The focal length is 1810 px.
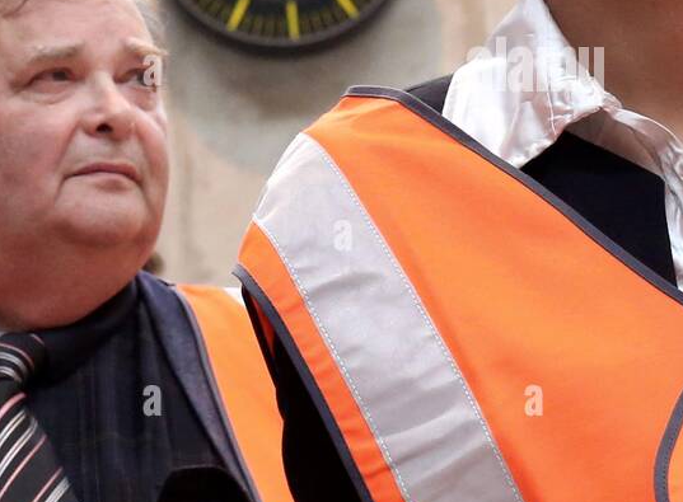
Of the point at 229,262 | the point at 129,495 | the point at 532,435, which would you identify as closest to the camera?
the point at 532,435

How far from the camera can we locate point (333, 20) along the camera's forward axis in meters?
4.59

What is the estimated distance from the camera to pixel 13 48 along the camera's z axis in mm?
1386

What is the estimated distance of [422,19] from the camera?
468 centimetres

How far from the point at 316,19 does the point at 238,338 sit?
3.23m

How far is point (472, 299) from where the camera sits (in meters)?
0.87

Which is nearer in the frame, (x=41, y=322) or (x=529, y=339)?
(x=529, y=339)

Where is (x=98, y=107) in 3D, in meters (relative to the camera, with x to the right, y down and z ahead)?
(-0.18, -0.11, 1.35)

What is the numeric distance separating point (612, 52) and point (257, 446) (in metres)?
0.48

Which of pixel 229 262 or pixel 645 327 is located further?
pixel 229 262

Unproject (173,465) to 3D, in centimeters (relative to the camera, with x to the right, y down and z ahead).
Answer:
(-12, 15, 131)

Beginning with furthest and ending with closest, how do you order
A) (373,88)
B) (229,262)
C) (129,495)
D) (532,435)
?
(229,262)
(129,495)
(373,88)
(532,435)

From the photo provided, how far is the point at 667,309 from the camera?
0.85 metres

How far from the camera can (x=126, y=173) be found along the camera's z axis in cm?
136

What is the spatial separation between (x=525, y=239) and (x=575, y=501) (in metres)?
0.13

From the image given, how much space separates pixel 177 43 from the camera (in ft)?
15.3

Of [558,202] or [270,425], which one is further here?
[270,425]

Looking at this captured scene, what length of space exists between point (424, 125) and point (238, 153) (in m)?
3.74

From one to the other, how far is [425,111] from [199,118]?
12.2 ft

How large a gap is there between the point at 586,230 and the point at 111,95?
0.57 metres

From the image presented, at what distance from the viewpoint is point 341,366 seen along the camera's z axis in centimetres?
87

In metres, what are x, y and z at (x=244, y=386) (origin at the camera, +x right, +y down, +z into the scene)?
(-0.07, 0.10, 1.38)

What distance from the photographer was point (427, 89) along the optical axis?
101cm
